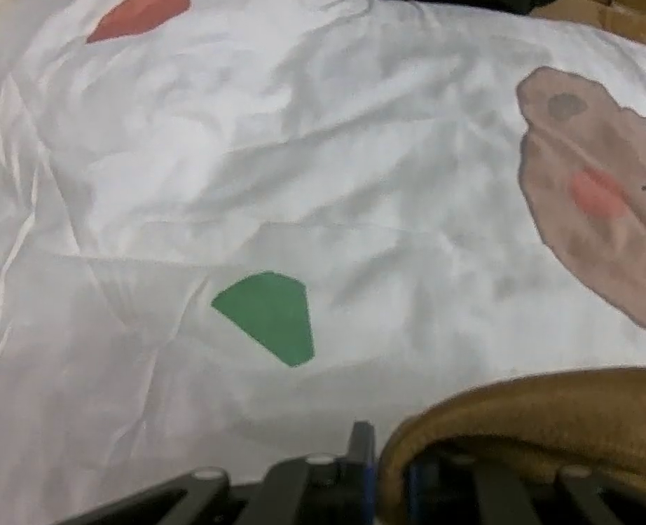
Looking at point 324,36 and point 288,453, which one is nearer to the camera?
point 288,453

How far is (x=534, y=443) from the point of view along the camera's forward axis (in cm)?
11.4

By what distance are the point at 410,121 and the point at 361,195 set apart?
0.210ft

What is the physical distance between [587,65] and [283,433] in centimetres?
31.9

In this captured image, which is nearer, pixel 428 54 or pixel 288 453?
pixel 288 453

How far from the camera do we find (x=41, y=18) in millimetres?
311

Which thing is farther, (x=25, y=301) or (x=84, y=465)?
(x=25, y=301)

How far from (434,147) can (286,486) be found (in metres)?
0.239

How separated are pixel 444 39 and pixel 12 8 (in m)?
0.342

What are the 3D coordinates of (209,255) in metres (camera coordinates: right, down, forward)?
(-0.058, -0.004, 0.260)

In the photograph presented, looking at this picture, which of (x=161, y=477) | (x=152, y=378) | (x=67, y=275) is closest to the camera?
(x=161, y=477)

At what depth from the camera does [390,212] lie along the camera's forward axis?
0.871 feet

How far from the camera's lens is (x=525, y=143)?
0.283 meters

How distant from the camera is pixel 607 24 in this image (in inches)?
15.60

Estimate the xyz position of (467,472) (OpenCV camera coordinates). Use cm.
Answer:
(2.8, 4.1, 9.2)

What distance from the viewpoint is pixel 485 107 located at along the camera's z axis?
0.301m

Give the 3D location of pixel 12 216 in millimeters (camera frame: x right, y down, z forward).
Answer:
(-195, -32, 279)

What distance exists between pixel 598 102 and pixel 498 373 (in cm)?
21.1

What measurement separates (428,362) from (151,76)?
0.237 metres

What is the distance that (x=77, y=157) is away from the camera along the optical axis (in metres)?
0.280

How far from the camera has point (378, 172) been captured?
281 millimetres

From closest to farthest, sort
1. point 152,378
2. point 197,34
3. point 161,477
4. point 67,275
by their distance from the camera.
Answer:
point 161,477, point 152,378, point 67,275, point 197,34

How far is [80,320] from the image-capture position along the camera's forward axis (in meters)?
0.245
